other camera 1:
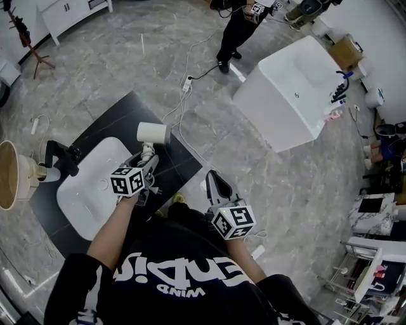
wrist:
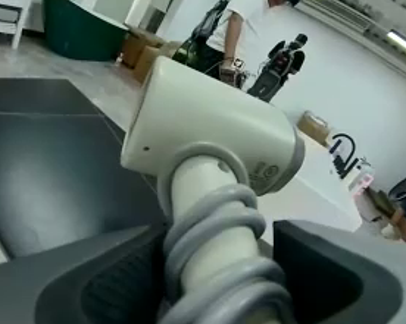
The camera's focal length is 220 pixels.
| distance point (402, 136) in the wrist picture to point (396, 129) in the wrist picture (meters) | 0.22 |
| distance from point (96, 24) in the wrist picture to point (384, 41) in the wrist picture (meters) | 5.07 |
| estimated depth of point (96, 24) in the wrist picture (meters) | 2.09 |
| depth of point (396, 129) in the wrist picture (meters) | 3.69 |
